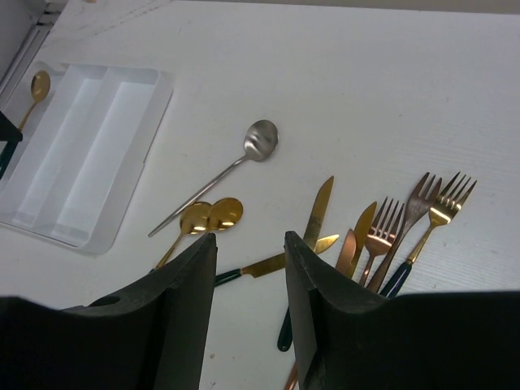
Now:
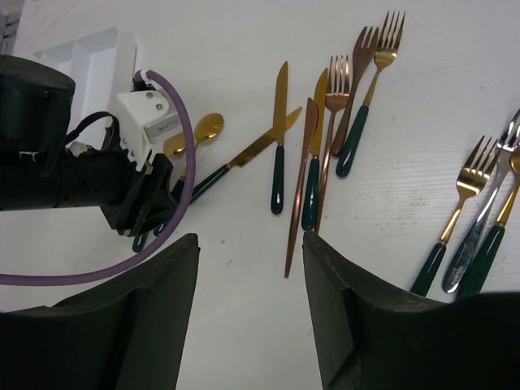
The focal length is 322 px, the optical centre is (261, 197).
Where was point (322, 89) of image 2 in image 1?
[366, 225]
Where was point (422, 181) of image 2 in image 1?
hidden
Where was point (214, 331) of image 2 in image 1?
out of view
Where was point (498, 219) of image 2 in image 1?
out of view
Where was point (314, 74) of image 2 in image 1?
[361, 203]
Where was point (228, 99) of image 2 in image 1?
[260, 194]
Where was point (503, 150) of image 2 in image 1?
out of view
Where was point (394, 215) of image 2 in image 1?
out of view
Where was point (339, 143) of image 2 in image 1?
hidden
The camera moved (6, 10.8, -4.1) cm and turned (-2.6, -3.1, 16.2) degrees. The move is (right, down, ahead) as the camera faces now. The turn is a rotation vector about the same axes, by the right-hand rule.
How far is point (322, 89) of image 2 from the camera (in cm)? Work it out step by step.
Match in image 1: (366, 225)
Lens distortion: small
Corrected for the turn = (366, 225) rotated by (2.6, 3.1, -16.2) degrees = (387, 178)
Shift in y = 178 - 89 = 89 px
Pixels from centre = 178 - 197 = -19 px
Depth = (focal length × move down - pixels from centre × move ahead) / shift = (322 × 10.8 - (-19) × (-4.1)) / 89 = (3477.6 - 77.9) / 89 = 3399.7 / 89 = 38.2 cm
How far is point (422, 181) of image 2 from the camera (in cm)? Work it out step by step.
Match in image 1: hidden, so can't triangulate
Estimated depth ≈ 32.4 cm
